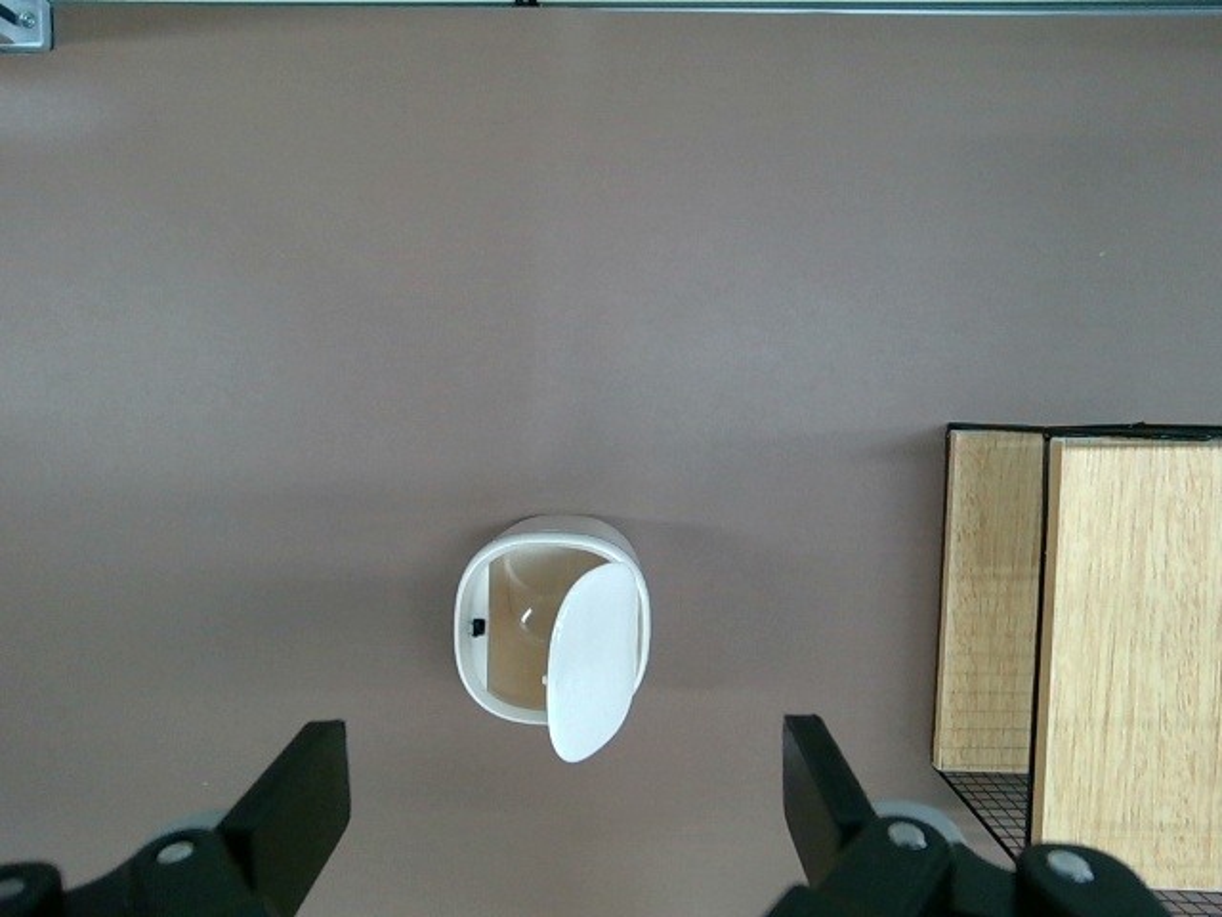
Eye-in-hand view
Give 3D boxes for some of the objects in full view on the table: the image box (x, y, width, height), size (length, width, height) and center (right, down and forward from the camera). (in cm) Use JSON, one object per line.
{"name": "white mini trash can", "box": [454, 516, 197, 246], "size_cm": [13.7, 13.1, 23.0], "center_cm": [-4.0, 11.1, 51.9]}

